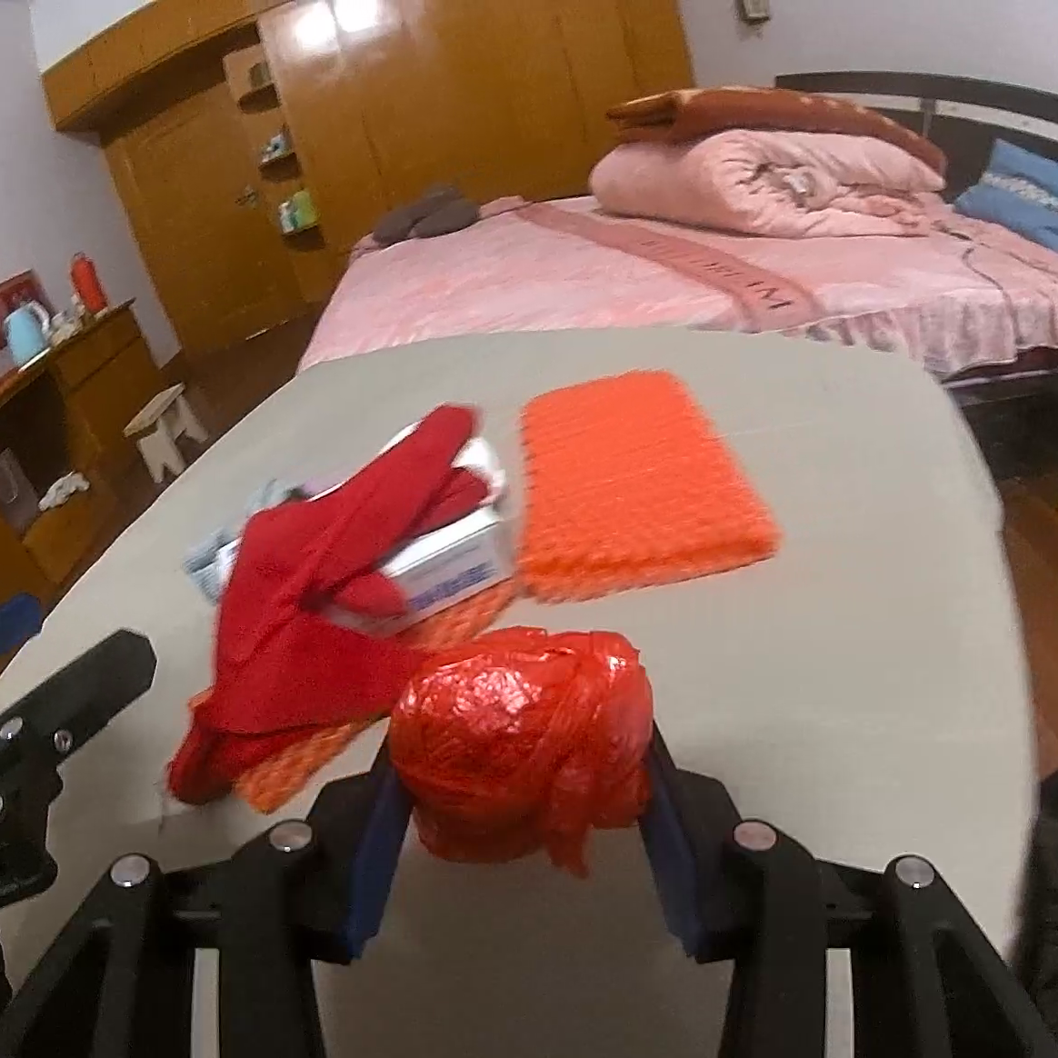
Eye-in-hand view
> Width of the crumpled red plastic bag greater than 0.06 m?
No
> Let me know the depth of the glove. Answer in m. Leave out the unit.
0.164
> Which one's nearer, the crumpled red plastic bag or the grey table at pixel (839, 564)?
crumpled red plastic bag
> How far is the glove at pixel (332, 582) to the grey table in m? Leave out the unit.
0.187
